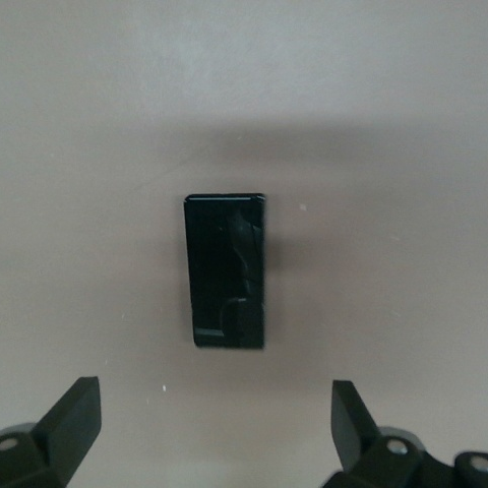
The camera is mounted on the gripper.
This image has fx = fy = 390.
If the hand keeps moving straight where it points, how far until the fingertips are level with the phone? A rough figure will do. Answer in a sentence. The fingertips would draw even with the phone after a forward move of 0.20 metres.
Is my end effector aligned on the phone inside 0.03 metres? Yes
